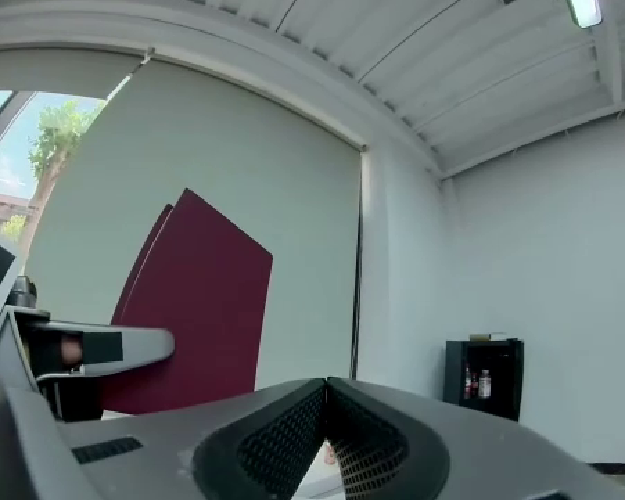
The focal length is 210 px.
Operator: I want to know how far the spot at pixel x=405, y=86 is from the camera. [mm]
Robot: 1415 millimeters
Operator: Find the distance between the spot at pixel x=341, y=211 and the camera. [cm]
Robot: 144.4 centimeters
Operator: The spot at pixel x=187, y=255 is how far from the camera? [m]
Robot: 0.176 meters
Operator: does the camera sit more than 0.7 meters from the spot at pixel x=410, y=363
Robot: yes
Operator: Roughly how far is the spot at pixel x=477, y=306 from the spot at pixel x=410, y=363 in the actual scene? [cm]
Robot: 90.8 centimeters
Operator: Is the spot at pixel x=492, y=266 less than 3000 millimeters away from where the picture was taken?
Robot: yes
